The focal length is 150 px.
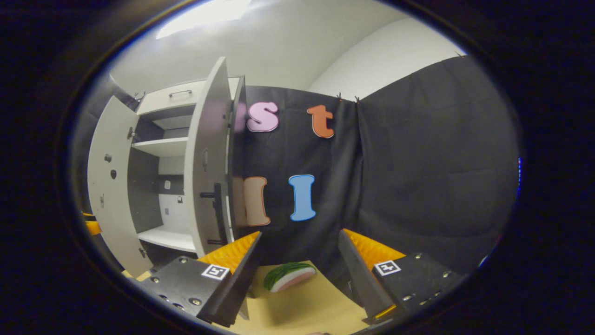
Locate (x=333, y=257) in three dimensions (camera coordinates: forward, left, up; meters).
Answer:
(0.900, -0.262, -0.719)

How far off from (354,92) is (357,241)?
1.454 m

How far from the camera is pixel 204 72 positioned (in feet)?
4.398

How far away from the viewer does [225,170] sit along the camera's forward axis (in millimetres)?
435

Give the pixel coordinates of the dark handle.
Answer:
[218,202]

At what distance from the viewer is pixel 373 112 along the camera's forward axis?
90.1 cm

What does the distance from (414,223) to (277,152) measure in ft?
2.952

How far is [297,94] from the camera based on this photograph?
94.8cm

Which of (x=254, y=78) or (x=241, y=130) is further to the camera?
(x=254, y=78)

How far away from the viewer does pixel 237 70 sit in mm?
1546

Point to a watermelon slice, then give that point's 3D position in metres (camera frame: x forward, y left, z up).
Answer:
(288, 276), at (0.538, 0.044, -0.563)

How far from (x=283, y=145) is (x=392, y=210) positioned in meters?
0.786

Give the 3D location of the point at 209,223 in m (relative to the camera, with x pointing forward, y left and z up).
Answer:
(0.236, 0.172, -0.115)

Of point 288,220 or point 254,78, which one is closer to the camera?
point 288,220

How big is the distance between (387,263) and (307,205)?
0.835 m

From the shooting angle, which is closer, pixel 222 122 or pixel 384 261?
pixel 384 261

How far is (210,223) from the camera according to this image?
0.240 meters

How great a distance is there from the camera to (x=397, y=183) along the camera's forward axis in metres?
0.715

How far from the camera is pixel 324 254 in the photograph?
882 millimetres
